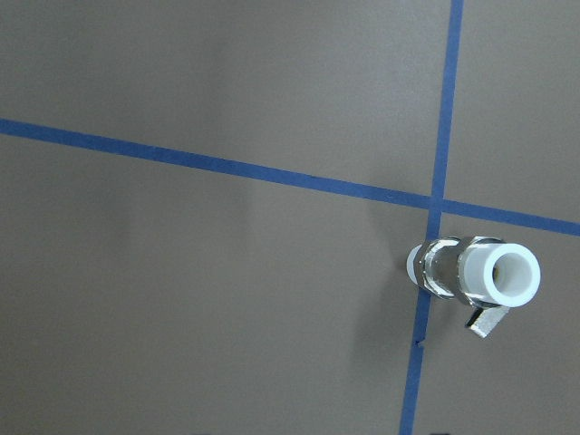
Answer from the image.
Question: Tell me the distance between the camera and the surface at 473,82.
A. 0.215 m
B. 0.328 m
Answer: B

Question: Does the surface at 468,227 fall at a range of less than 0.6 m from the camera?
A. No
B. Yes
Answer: B

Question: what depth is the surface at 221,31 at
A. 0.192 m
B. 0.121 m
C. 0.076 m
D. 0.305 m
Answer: D

